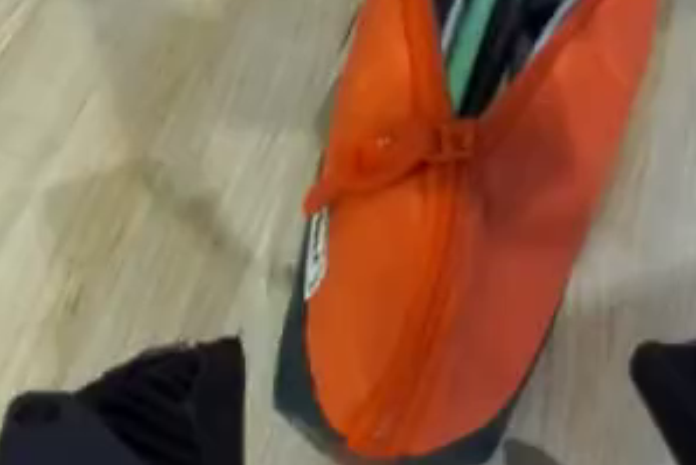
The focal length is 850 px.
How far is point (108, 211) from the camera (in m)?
0.334
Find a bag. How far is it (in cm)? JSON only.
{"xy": [454, 195], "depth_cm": 22.9}
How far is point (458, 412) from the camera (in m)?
0.251
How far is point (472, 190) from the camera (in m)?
0.232
